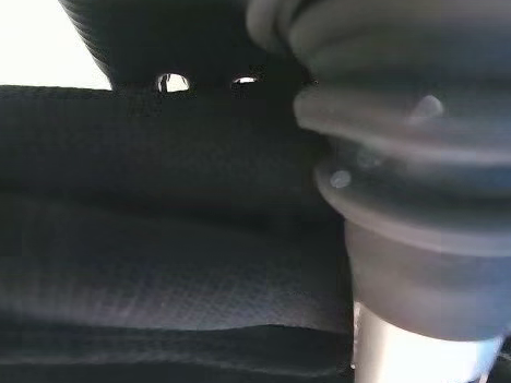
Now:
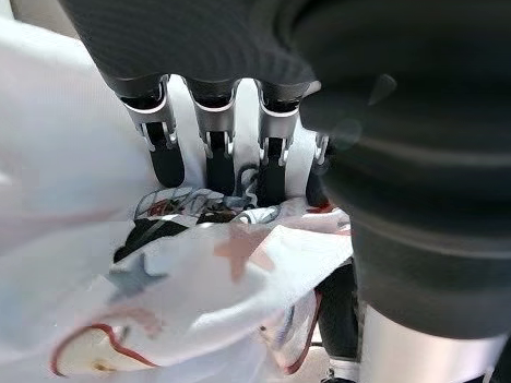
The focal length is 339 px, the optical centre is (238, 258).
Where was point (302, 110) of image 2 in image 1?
on the gripper
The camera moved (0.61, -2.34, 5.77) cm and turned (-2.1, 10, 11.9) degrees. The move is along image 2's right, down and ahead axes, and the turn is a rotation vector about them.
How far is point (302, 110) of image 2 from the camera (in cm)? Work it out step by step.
Same point in image 1: it moves with the camera, so can't triangulate
Estimated depth ≈ 6.2 cm
